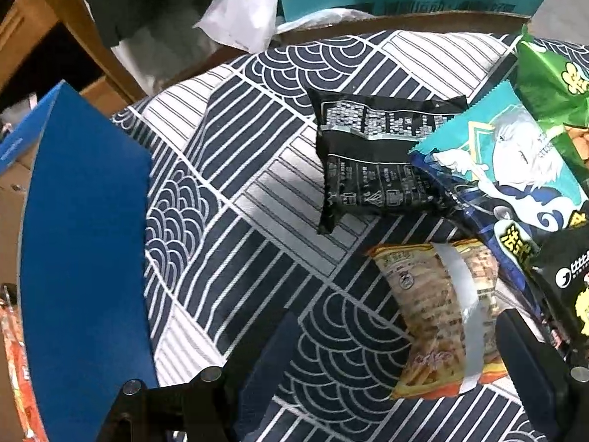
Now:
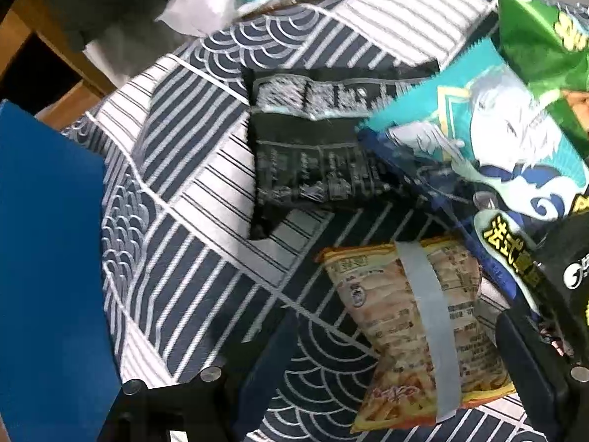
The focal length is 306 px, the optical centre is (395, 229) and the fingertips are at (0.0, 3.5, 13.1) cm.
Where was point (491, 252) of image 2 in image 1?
[506, 253]
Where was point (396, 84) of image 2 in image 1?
[434, 116]
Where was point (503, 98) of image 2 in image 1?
[519, 132]
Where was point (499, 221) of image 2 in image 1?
[512, 229]
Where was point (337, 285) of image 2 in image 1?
[387, 274]
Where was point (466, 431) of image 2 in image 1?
[481, 406]
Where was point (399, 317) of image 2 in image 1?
[441, 296]
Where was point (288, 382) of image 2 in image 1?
[333, 360]
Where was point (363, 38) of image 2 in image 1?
[404, 71]
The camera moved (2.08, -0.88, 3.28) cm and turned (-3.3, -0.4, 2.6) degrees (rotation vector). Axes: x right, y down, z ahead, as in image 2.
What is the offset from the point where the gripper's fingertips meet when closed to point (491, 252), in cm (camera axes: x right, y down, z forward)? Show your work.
In image 1: (506, 253)
Lens distortion: small
Corrected for the turn = (506, 253) rotated by (3.3, 0.4, -2.6) degrees = (509, 230)
Shift in y = 230 − 252 = -22 px
Pixels from centre = 230 − 229 = 1 px
Depth = (focal length × move down − pixels from centre × move ahead) ÷ shift = (306 × (-0.88) − 1 × 3.28) ÷ (-22) = (-269.28 − 3.28) ÷ (-22) = -272.56 ÷ (-22) = 12.4 cm
Right of the camera ≈ 4.1 cm
Down from the camera ≈ 1.0 cm
Offset = (right, down, depth) − fingertips = (4.1, 1.0, 12.4) − (0.0, 3.5, 13.1) = (4.1, -2.5, -0.7) cm
If I closed now, would that point be between the fingertips? no
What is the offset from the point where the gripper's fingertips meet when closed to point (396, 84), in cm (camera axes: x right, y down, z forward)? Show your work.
In image 1: (434, 116)
Lens distortion: too large to triangulate
Depth ≈ 13.6 cm
Right of the camera ≈ 0.0 cm
Down from the camera ≈ -7.0 cm
Offset = (right, down, depth) − fingertips = (0.0, -7.0, 13.6) − (0.0, 3.5, 13.1) = (0.0, -10.5, 0.5) cm
If I closed now, would that point be between the fingertips? no
